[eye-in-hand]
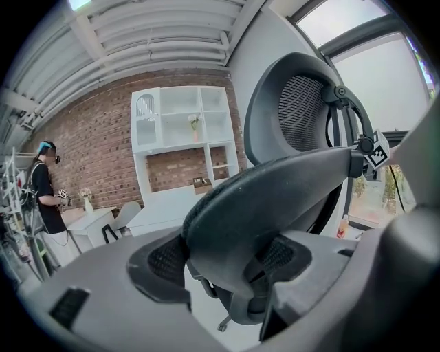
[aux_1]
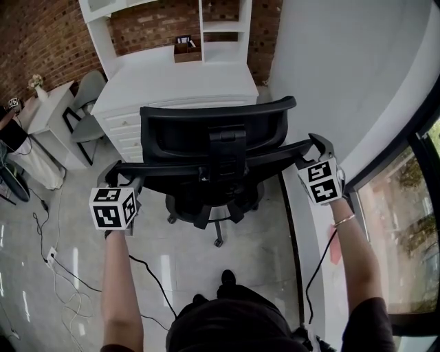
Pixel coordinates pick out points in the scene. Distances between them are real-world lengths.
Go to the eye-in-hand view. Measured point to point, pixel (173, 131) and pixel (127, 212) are 110.6 cm apart.
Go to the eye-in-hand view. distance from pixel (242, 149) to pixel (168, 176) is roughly 105.6 cm
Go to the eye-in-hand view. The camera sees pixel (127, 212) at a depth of 94.0 cm.
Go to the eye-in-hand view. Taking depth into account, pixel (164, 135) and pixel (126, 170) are 69.6 cm apart.
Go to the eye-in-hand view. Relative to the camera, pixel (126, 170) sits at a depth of 101.2 cm.
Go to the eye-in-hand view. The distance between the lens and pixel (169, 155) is 116.3 cm.
